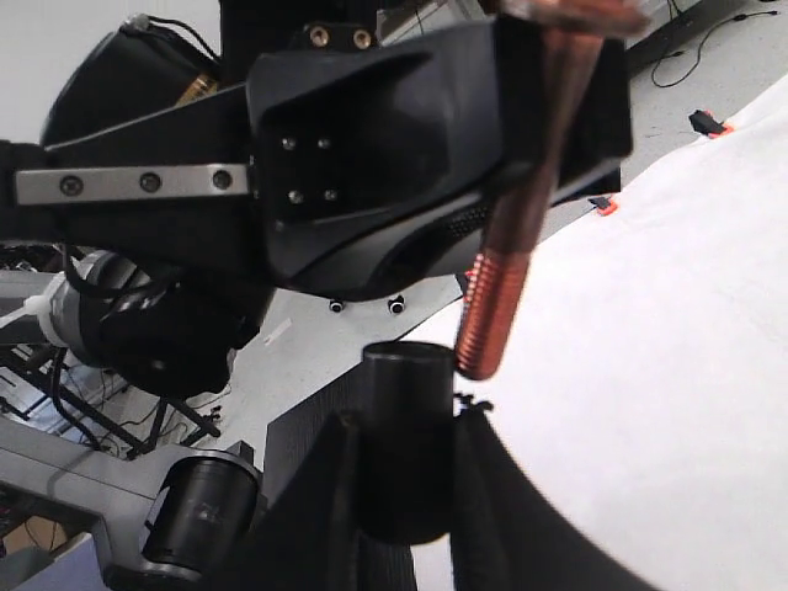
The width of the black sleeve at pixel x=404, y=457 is 1.6 cm.
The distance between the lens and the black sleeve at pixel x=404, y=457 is 10.3 cm.
